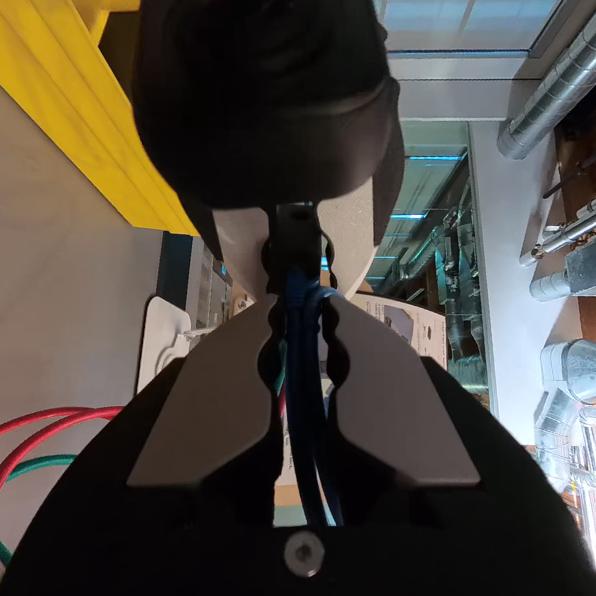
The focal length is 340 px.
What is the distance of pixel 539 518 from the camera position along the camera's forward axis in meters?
0.05

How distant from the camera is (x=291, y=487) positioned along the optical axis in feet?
1.47

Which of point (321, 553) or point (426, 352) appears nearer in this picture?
point (321, 553)

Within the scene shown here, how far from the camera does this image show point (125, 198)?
0.39 metres

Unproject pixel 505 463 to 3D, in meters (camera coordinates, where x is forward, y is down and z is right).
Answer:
(0.063, 0.033, 0.041)

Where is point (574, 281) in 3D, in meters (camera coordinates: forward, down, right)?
(2.308, -0.099, 1.945)

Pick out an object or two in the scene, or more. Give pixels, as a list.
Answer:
- blue cord [300, 384]

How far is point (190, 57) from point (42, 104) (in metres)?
0.32

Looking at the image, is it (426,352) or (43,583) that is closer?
(43,583)

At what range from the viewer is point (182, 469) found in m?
0.07

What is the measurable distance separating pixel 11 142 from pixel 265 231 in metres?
0.26

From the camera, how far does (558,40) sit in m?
2.85

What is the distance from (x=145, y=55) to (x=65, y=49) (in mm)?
252

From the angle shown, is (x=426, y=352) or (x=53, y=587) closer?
(x=53, y=587)

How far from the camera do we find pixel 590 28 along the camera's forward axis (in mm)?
2193

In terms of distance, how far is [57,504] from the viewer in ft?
0.20

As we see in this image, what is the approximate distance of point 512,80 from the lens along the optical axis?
3194mm

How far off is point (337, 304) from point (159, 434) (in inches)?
2.73
